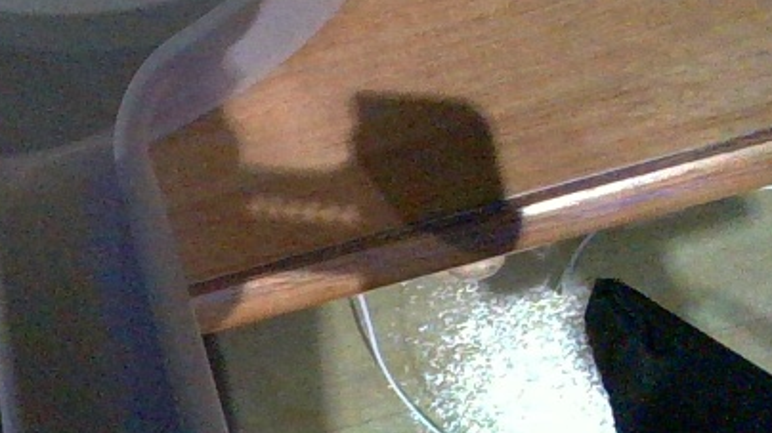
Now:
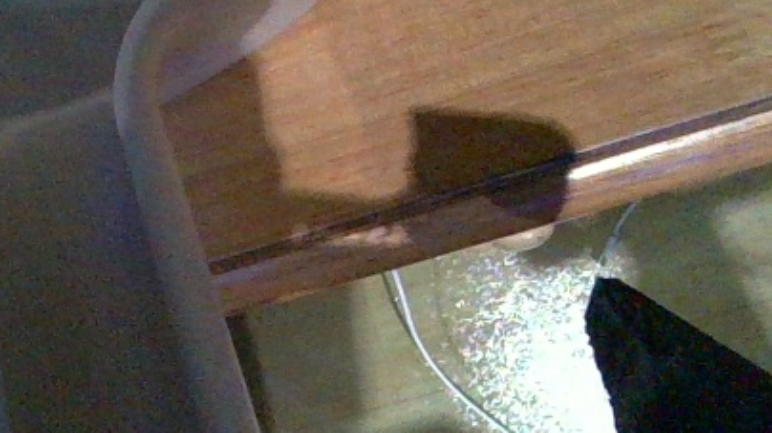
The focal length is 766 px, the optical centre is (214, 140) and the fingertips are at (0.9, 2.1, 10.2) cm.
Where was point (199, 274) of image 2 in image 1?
[183, 301]
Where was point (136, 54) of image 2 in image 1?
[134, 109]
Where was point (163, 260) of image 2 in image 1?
[153, 290]
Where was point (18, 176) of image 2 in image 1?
[30, 210]
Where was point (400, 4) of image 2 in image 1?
[360, 62]
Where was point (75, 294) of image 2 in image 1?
[77, 319]
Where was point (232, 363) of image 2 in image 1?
[208, 381]
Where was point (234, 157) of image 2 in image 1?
[211, 192]
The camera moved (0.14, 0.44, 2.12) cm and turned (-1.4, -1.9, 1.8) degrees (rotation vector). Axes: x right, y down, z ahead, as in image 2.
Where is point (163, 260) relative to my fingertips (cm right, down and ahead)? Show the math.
Same point in image 1: (153, 290)
Lens distortion: small
Corrected for the turn = (153, 290) rotated by (1.4, 1.9, -1.8) degrees = (183, 272)
Disparity in x = 183 - 163 = 20 px
Pixels from centre = 183 - 214 = -31 px
Depth = (focal length * move right - pixels from centre * move ahead) / disparity = (766 * 0.14 - (-31) * 2.12) / 20 = (107.24 - (-65.72)) / 20 = 172.96 / 20 = 8.6 cm
Right of the camera = (x - centre x) * depth / focal length = (163 - 214) * 8.6 / 766 = -0.6 cm
Down from the camera = (y - centre y) * depth / focal length = (260 - 140) * 8.6 / 766 = 1.3 cm
From the fingertips = (right, down, depth) - fingertips = (-0.6, 1.3, 8.6) - (0.9, 2.1, 10.2) = (-1.5, -0.8, -1.6) cm
Would the fingertips close on that exact spot? maybe
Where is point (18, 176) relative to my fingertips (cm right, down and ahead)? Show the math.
Same point in image 1: (30, 210)
Lens distortion: small
Corrected for the turn = (30, 210) rotated by (1.4, 1.9, -1.8) degrees = (59, 196)
Disparity in x = 59 - 18 = 41 px
Pixels from centre = 59 - 214 = -155 px
Depth = (focal length * move right - pixels from centre * move ahead) / disparity = (766 * 0.14 - (-155) * 2.12) / 41 = (107.24 - (-328.6)) / 41 = 435.84 / 41 = 10.6 cm
Right of the camera = (x - centre x) * depth / focal length = (18 - 214) * 10.6 / 766 = -2.7 cm
Down from the camera = (y - centre y) * depth / focal length = (176 - 140) * 10.6 / 766 = 0.5 cm
From the fingertips = (right, down, depth) - fingertips = (-2.7, 0.5, 10.6) - (0.9, 2.1, 10.2) = (-3.6, -1.6, 0.4) cm
Would the fingertips close on that exact spot? maybe
